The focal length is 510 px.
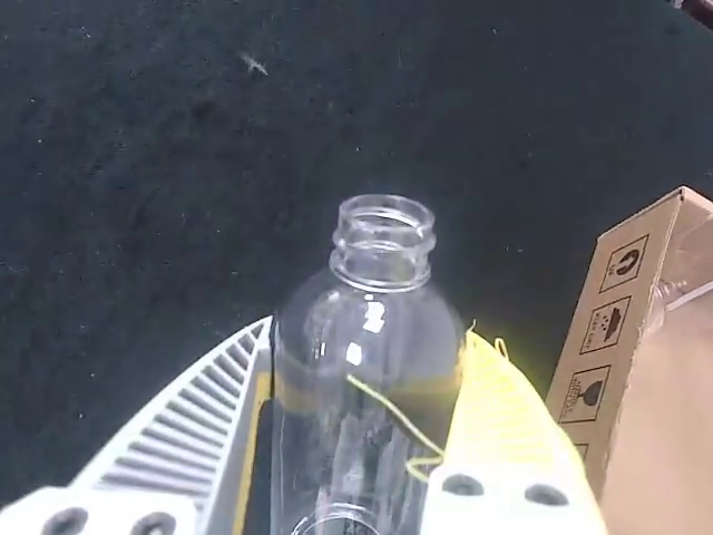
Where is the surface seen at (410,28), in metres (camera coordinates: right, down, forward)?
(0.037, -0.127, 0.278)

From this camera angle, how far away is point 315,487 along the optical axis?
11.6cm

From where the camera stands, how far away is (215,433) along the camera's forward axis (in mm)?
93

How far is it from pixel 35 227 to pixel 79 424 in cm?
7.8

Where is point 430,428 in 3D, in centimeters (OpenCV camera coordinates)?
(1.8, 3.5, 10.6)

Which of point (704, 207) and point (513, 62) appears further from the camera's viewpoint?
point (513, 62)

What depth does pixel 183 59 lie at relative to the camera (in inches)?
9.48

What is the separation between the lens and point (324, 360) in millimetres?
108

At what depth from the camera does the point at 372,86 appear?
25.8 cm

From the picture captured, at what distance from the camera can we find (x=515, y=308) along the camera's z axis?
0.232 m

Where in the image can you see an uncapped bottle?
(374, 285)

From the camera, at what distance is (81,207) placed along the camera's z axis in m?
0.206

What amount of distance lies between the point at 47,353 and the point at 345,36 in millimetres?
204

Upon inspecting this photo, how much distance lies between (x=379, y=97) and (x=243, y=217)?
3.80 inches

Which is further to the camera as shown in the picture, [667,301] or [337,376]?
[667,301]

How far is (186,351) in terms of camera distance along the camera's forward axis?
0.195 meters

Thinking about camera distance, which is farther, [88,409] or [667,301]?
[667,301]

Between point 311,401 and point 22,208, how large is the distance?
158 millimetres
